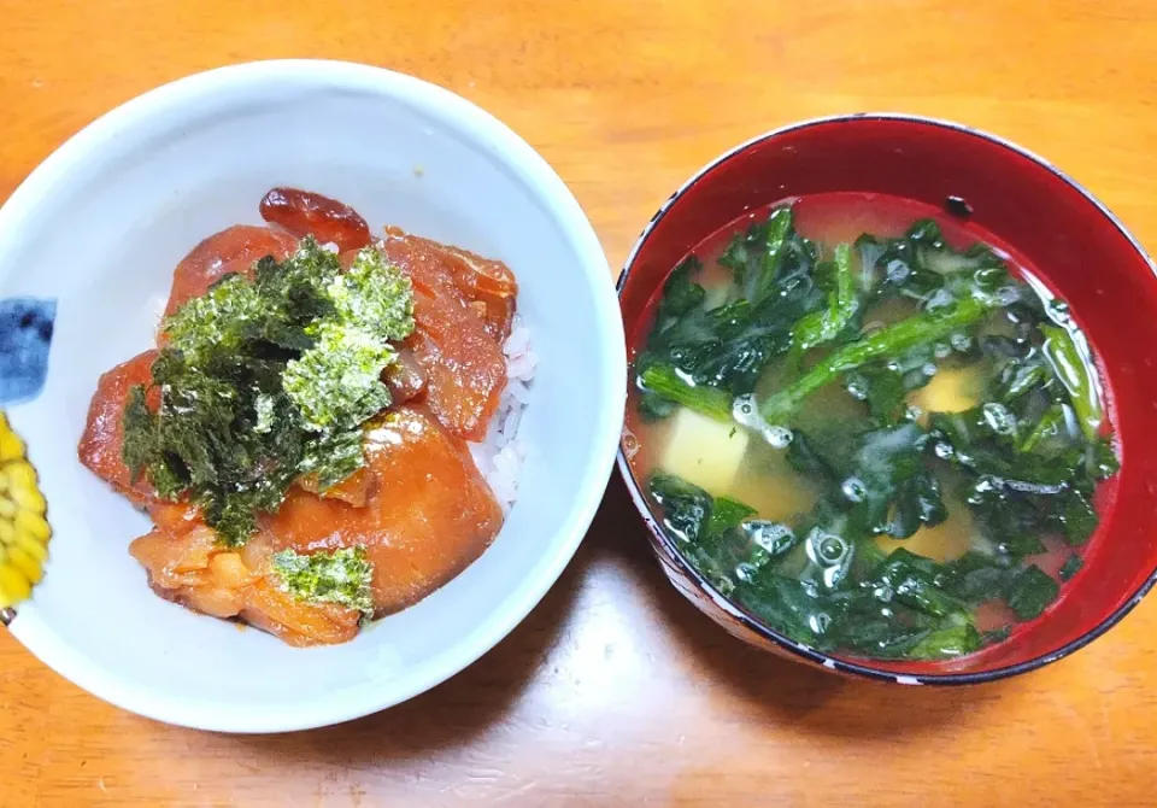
Give your best guess for how wide the tofu cube at <704, 451> is. [mm] Digits only. 18
Depth of the tofu cube at <704, 451> from the viewer (mm)? Digits only. 272
Could you estimate how far the marinated tuna slice at <398, 513> is from the camera (mm)? Digits only. 236
What length does the marinated tuna slice at <398, 513> have (mm)? Digits only. 50
